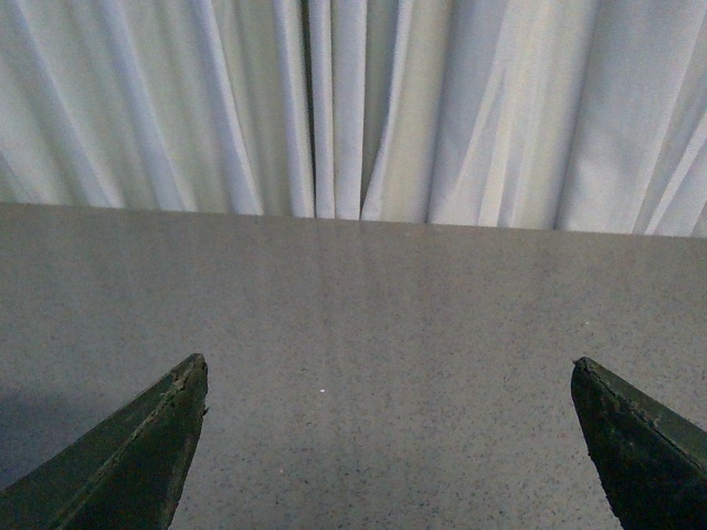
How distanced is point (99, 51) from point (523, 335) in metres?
0.687

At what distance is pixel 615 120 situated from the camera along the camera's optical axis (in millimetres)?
519

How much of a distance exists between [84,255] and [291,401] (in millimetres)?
424

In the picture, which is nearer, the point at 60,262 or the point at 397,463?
the point at 397,463

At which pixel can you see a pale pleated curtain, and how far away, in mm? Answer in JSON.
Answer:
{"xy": [355, 98], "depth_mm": 563}

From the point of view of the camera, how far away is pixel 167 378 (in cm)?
8.7

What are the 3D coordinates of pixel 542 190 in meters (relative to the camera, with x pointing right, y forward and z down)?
(0.267, 0.618, -0.113)

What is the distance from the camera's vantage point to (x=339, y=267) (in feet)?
1.866

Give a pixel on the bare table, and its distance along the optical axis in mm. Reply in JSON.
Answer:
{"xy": [363, 331], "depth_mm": 456}

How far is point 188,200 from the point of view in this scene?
738 mm

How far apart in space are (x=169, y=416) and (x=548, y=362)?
39.8 cm

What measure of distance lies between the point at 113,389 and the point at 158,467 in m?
0.377

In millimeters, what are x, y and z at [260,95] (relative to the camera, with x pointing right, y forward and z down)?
(-133, 622, -248)

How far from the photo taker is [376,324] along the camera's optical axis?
46.6 centimetres

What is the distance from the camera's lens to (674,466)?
0.232ft

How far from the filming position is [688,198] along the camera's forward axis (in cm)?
55.5

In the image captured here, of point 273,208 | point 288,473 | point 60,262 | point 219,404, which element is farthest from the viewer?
point 273,208

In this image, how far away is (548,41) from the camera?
1.663 ft

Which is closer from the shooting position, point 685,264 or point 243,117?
point 685,264
